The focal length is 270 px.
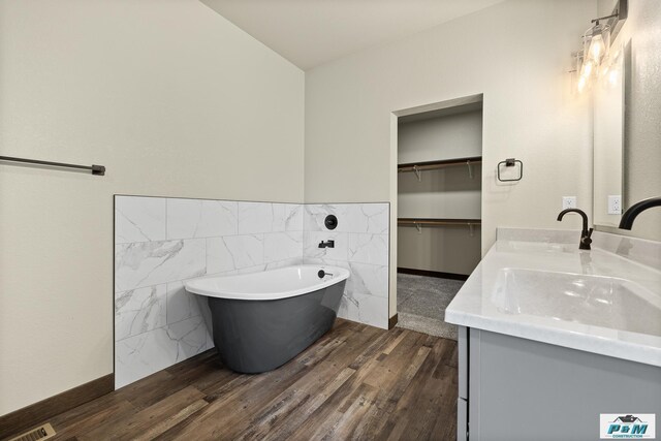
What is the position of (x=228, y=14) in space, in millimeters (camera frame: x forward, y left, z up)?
(2174, 807, 1630)

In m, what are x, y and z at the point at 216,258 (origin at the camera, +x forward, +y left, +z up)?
(2.16, 0.90, -0.30)

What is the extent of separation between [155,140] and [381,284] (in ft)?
6.85

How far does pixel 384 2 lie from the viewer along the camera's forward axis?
204 centimetres

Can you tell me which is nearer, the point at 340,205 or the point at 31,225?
the point at 31,225

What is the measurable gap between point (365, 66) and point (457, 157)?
6.72 feet

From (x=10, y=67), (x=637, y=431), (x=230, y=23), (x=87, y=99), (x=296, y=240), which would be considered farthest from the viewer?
(x=296, y=240)

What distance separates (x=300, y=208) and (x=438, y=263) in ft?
8.16

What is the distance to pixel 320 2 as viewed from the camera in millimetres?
2029

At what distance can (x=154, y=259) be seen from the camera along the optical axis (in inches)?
70.7

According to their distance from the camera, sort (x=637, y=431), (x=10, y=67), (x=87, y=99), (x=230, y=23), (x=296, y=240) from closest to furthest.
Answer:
(x=637, y=431) < (x=10, y=67) < (x=87, y=99) < (x=230, y=23) < (x=296, y=240)

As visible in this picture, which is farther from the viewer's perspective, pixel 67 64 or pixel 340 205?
pixel 340 205

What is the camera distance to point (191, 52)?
2.01 m

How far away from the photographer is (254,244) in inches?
97.1

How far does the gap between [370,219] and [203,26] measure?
204 centimetres

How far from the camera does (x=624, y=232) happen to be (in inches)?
53.4

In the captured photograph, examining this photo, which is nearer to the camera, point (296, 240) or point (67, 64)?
point (67, 64)

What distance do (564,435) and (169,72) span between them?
249 cm

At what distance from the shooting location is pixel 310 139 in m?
2.97

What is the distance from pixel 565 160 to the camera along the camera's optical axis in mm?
1797

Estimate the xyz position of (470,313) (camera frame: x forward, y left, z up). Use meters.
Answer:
(0.57, -0.29, -0.19)

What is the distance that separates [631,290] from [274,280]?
220 centimetres

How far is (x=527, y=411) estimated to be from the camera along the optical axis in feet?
1.71
